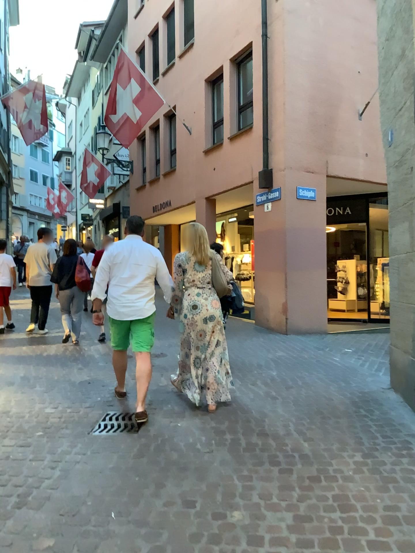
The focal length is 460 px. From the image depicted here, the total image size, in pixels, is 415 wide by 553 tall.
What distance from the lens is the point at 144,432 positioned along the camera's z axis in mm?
3562

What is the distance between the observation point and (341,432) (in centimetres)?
346

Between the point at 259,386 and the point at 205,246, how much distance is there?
156cm

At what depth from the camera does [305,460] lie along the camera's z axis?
3.00 meters

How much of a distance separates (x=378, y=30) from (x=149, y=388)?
409 cm

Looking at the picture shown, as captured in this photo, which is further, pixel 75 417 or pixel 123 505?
pixel 75 417

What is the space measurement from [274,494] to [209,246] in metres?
2.25

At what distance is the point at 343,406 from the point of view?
4039 mm

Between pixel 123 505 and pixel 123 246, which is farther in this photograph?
pixel 123 246

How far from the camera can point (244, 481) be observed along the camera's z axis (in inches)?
108

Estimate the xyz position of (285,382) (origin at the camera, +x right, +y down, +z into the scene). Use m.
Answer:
(0.81, 1.16, 4.77)

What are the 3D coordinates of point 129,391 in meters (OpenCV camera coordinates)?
(-0.67, 1.05, 4.02)

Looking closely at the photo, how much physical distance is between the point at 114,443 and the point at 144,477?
0.62 meters

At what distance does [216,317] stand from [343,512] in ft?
6.61

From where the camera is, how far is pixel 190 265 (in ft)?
13.7

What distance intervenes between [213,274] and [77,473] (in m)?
1.98

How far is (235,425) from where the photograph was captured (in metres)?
3.66

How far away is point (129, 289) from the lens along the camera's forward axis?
3971 mm

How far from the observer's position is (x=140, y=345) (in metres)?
3.99

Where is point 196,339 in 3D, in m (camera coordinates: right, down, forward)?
(-0.09, 0.62, 4.13)
